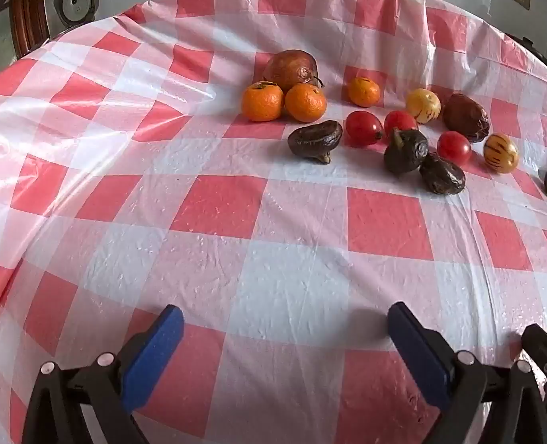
Q: I'm checking: the spot at pixel (129, 135) further than 400 millimetres from the camera?
A) No
B) Yes
A: A
Q: How far do you reckon the spot at pixel (90, 357) is from the spot at pixel (313, 43)?
A) 2125 millimetres
B) 360 millimetres
C) 1176 millimetres
D) 651 millimetres
A: B
Q: How far into the scene is the spot at pixel (233, 56), counting from the camera?
A) 261 millimetres
B) 412 millimetres
C) 165 millimetres
A: A
Q: Say the depth of the spot at pixel (313, 43).
A) 28 millimetres
B) 57 millimetres
C) 116 millimetres
D) 238 millimetres
A: D
Q: Which is farther out, the spot at pixel (444, 335) or the spot at pixel (377, 164)?
A) the spot at pixel (444, 335)
B) the spot at pixel (377, 164)
A: B
Q: Depth reading at the spot at pixel (264, 254)?
A) 63 millimetres
B) 14 millimetres
C) 137 millimetres
D) 29 millimetres
A: C
Q: Estimate the distance between the camera and the spot at pixel (90, 357).
A) 68 millimetres
B) 96 millimetres
C) 48 millimetres
A: B
